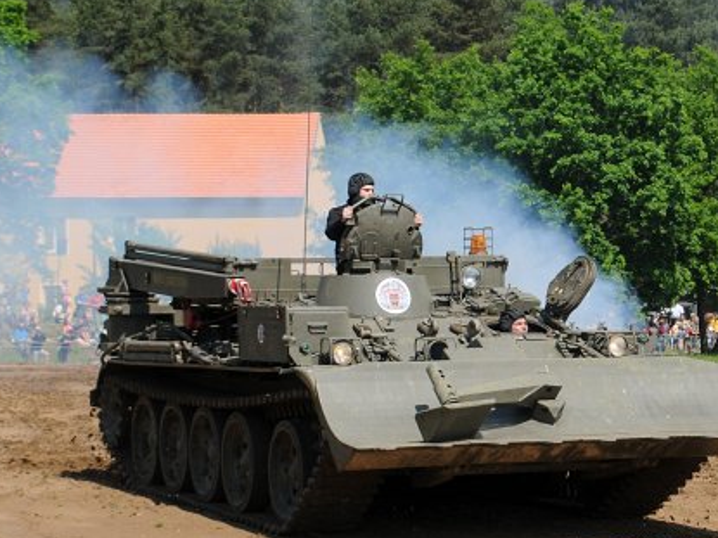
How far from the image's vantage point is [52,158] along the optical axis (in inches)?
2305

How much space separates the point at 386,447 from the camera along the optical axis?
14744mm

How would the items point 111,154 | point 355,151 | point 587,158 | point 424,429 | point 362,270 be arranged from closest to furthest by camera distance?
point 424,429, point 362,270, point 587,158, point 355,151, point 111,154

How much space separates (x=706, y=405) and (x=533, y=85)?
107ft

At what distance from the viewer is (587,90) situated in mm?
48415

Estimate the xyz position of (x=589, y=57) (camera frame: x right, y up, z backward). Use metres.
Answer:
(5.83, 5.35, -49.10)

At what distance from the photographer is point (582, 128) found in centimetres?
4736

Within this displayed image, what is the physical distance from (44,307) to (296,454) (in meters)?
45.6

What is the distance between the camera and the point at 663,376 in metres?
16.1

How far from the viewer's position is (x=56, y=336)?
54.0m

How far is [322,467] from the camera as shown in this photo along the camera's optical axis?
51.0ft

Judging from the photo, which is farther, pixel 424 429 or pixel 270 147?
pixel 270 147

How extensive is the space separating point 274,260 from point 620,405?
4.60 metres

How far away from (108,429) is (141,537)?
18.9 feet

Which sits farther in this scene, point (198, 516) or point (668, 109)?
point (668, 109)

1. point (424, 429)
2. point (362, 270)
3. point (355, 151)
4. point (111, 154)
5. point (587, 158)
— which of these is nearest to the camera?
point (424, 429)

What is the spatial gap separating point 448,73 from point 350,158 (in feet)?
31.1

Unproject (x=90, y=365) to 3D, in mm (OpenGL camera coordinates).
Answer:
(-6788, -2458, -49765)

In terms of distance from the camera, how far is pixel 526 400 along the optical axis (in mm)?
15239

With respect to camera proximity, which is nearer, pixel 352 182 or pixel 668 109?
pixel 352 182

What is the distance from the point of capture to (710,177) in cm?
5166

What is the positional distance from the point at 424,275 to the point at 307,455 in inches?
113

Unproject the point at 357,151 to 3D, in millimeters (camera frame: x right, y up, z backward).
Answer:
(-46, 3358, -55623)
